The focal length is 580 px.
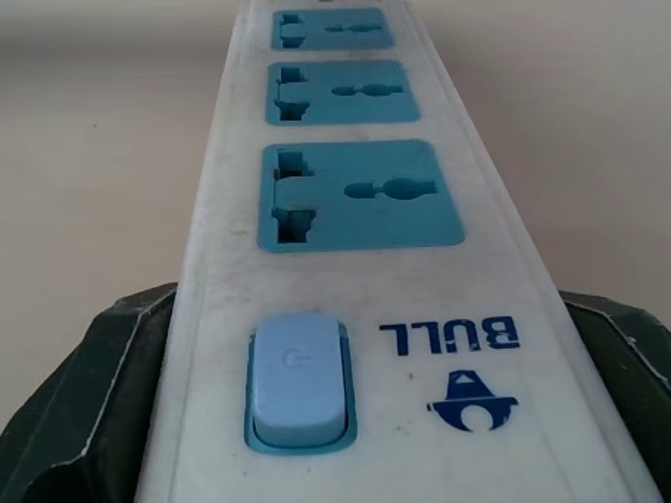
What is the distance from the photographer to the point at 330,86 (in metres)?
0.130

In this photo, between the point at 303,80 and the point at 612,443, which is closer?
the point at 612,443

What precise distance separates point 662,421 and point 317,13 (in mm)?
140

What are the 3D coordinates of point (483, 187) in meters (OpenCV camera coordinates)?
(0.025, -0.011, 0.101)

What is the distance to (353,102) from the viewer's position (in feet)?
0.408

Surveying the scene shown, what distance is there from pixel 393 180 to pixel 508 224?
0.070ft

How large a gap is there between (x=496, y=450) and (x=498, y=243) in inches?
1.33

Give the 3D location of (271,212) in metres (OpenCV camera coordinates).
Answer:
(-0.010, -0.006, 0.094)

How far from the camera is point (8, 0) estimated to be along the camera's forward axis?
1.034 ft

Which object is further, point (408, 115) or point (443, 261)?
point (408, 115)

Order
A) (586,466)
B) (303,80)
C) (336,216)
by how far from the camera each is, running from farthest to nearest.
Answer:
1. (303,80)
2. (336,216)
3. (586,466)

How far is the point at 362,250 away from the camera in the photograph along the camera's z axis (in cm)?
8.7

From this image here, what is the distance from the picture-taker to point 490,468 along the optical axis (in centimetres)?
6.3

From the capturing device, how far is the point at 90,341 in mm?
72

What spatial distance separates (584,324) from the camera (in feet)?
0.267

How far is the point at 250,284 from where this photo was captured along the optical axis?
8.1cm

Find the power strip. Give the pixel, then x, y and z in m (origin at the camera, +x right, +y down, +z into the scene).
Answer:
[356,264], at (0.003, 0.002, 0.085)
